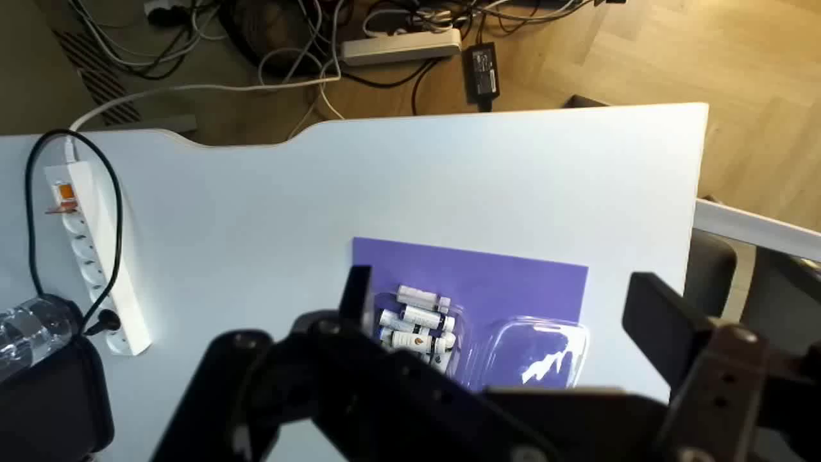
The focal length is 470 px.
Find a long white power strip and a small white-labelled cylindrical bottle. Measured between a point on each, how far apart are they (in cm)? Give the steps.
Long white power strip: pixel (420, 45), depth ≈ 134.1 cm
Small white-labelled cylindrical bottle: pixel (420, 316), depth ≈ 66.9 cm
Gap in the image plane ≈ 65.3 cm
Depth gap = 134.1 − 66.9 = 67.2 cm
Straight-line distance = √(gap in the image plane² + depth gap²) = √(65.3² + 67.2²) = 93.7 cm
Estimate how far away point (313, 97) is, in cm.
145.1
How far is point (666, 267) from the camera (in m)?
0.609
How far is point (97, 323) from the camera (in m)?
0.762
